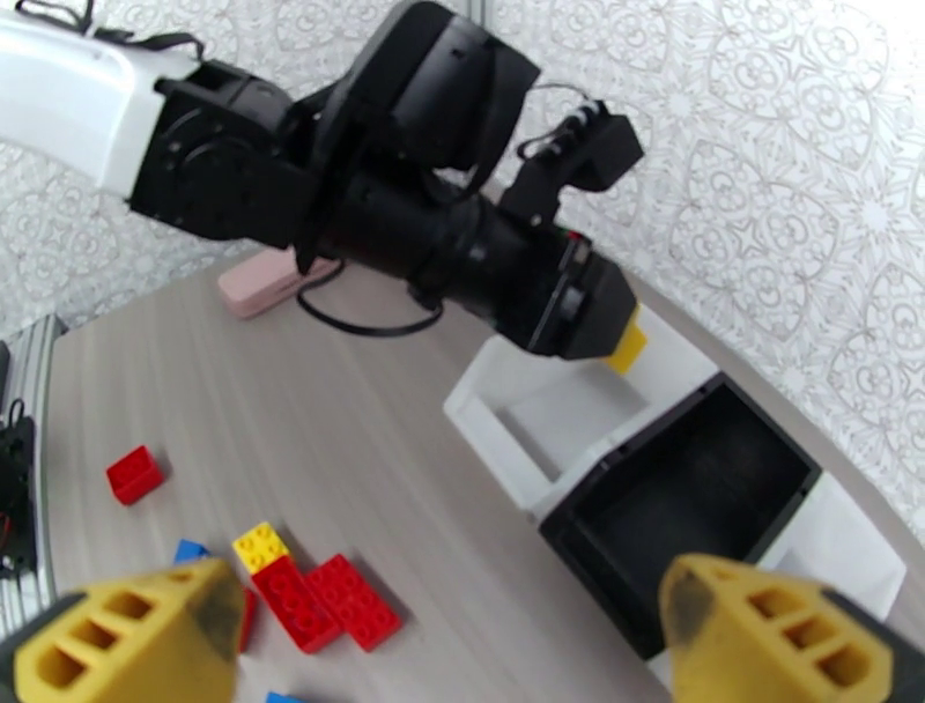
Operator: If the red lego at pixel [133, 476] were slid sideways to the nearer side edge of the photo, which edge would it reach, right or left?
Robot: left
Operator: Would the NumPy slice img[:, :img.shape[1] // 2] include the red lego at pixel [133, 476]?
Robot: yes
